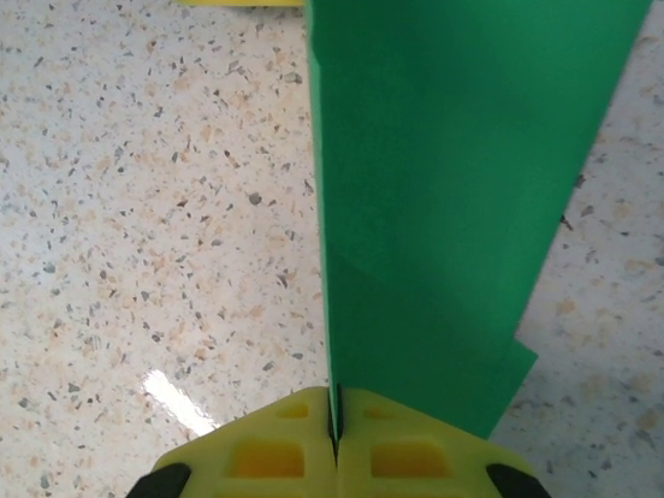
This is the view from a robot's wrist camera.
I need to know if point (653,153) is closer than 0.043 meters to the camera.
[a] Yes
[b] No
b
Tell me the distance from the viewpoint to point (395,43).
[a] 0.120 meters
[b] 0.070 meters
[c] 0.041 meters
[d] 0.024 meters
a
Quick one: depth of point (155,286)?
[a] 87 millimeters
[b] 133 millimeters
b
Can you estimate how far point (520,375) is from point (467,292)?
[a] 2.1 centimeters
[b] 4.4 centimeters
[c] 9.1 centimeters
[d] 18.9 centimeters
a
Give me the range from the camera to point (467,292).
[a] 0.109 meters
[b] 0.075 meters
a
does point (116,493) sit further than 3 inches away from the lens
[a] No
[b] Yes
b
